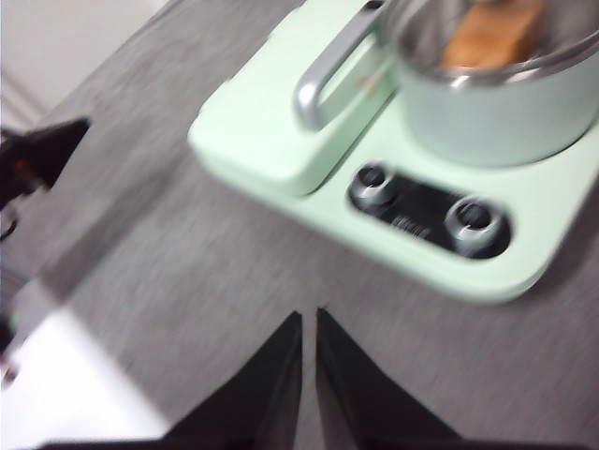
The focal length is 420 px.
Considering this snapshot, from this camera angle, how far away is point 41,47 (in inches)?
48.84

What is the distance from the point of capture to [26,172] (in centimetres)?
42.3

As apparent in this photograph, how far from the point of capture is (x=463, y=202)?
296 mm

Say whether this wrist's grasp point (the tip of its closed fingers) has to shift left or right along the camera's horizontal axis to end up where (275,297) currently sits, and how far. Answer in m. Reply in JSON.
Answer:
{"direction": "left", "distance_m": 0.031}

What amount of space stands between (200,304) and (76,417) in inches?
6.10

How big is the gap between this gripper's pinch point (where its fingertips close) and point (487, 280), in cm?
19.9

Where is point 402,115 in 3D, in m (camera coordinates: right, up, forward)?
(0.088, 0.099, 0.387)

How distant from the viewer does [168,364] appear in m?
0.400

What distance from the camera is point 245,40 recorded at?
679 mm

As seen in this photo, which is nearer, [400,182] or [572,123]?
[572,123]

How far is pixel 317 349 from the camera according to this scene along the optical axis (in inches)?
4.51

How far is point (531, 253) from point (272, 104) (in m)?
0.263

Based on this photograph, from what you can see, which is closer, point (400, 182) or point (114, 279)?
point (400, 182)

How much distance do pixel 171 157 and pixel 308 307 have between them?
318 mm

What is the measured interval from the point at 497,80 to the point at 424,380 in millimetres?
213

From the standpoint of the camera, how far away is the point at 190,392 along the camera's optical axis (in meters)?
0.376

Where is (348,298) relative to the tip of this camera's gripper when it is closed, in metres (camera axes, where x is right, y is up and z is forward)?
(0.036, -0.036, 0.248)

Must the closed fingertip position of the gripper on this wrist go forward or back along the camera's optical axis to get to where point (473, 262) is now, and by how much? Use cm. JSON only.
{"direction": "forward", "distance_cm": 16.8}

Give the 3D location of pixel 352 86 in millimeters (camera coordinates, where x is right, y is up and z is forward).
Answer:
(40, 122, 377)

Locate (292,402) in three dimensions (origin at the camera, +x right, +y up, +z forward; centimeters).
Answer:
(-0.3, -4.2, 9.9)

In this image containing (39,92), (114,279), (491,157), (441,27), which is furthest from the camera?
(39,92)

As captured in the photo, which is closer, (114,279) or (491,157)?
(491,157)

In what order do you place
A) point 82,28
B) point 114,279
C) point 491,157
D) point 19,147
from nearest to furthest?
point 491,157 < point 19,147 < point 114,279 < point 82,28

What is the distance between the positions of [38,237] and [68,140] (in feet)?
0.710

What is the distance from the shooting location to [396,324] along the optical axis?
13.53 inches

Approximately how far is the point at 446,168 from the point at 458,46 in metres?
0.091

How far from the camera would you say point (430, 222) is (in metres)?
0.318
